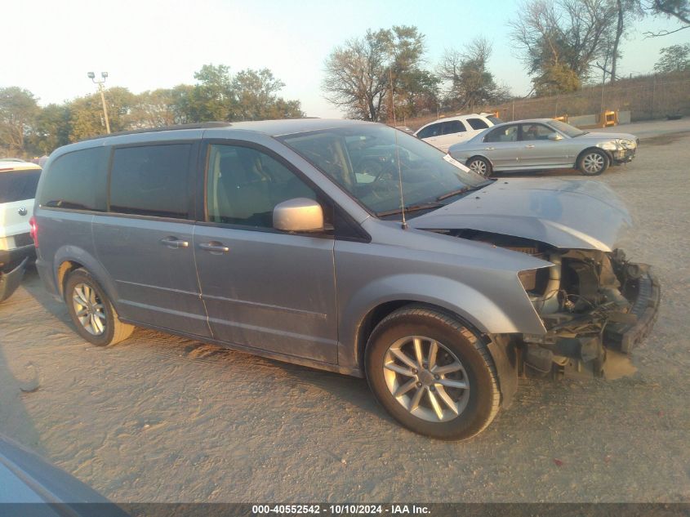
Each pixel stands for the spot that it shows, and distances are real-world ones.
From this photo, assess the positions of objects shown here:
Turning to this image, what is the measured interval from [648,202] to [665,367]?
604cm

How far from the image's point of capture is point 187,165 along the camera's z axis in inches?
147

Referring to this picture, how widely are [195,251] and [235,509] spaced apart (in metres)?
1.79

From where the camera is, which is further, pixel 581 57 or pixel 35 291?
pixel 581 57

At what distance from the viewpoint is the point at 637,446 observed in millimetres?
2701

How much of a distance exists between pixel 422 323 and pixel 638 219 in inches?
233

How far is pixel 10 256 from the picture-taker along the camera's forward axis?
21.9ft

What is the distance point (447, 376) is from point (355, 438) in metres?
0.68

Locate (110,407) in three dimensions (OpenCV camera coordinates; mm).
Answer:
(-1722, 1098, 3650)

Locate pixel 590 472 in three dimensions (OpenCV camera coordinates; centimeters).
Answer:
(126, 110, 255)

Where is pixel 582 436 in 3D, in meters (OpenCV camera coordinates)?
(1.35, 1.01, 2.83)

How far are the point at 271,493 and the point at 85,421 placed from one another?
1684 millimetres

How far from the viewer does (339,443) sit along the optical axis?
2.99 m

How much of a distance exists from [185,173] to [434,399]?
2.41 metres

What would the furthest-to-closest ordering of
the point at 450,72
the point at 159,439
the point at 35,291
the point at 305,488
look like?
1. the point at 450,72
2. the point at 35,291
3. the point at 159,439
4. the point at 305,488

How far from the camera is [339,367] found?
3248 mm

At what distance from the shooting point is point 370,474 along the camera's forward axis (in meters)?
2.70

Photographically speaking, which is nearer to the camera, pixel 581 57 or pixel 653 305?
pixel 653 305

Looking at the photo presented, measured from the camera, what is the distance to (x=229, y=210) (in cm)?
354

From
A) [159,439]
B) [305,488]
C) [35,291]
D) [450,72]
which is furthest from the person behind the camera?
[450,72]

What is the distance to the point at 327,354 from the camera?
10.7ft

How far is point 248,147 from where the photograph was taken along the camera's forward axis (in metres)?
3.49

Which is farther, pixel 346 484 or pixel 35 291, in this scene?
pixel 35 291
